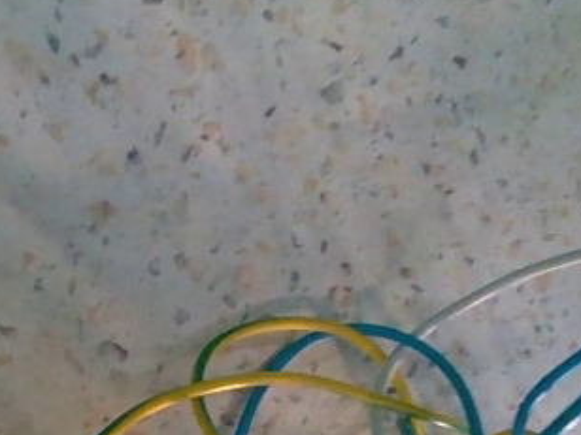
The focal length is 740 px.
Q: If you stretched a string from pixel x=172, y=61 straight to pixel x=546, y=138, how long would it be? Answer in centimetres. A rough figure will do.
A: roughly 8 cm
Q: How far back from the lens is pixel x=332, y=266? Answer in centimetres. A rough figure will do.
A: roughly 12 cm
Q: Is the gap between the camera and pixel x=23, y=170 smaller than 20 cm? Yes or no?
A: yes
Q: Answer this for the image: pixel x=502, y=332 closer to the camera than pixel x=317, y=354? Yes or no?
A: no
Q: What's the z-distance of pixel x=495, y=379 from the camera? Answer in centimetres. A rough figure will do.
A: roughly 14 cm
